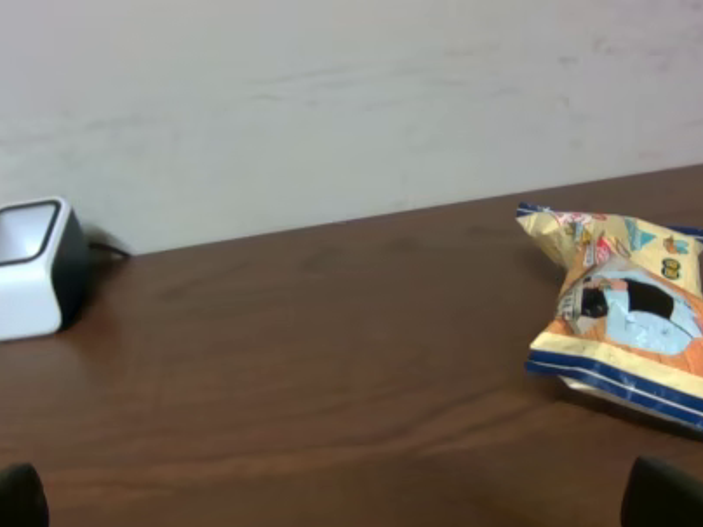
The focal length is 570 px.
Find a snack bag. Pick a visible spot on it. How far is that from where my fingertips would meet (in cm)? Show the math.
Where the fingertips would meet: at (326, 518), depth: about 9.5 cm
Snack bag: at (663, 249), depth: about 38.4 cm
Ahead = object depth - fingertip depth = 38.4 - 9.5 = 28.9 cm
Right of the fingertips: about 23.1 cm
Down from the fingertips: about -7.7 cm
Total distance = sqrt(ahead^2 + right^2 + down^2) = sqrt(28.9^2 + 23.1^2 + (-7.7)^2) = 37.8 cm
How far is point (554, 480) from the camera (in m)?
0.290
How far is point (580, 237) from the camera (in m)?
0.359
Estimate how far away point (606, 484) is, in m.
0.283
